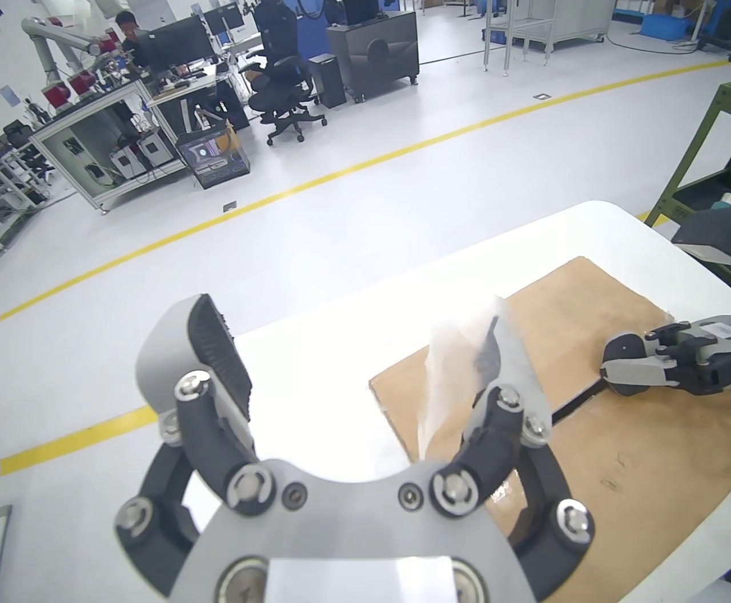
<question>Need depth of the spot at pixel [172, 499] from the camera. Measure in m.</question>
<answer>Close to 0.069 m.</answer>
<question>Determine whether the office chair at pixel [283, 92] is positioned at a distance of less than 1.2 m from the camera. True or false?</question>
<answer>False.</answer>
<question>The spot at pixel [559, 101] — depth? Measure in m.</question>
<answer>Close to 2.324 m.</answer>
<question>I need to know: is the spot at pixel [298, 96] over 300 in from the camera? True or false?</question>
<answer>False.</answer>
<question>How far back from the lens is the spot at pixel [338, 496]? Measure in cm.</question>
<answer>Roughly 5.7 cm.</answer>
